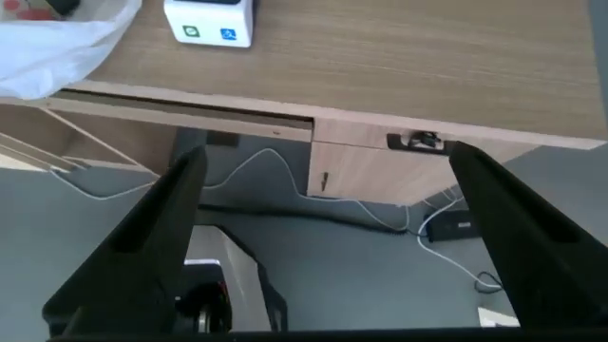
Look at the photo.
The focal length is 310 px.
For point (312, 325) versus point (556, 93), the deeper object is point (312, 325).
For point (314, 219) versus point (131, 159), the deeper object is point (314, 219).
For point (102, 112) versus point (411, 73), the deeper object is point (102, 112).
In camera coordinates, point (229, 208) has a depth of 1043 mm.
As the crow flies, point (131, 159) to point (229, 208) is 336 mm.
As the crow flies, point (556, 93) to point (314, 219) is 772 mm.
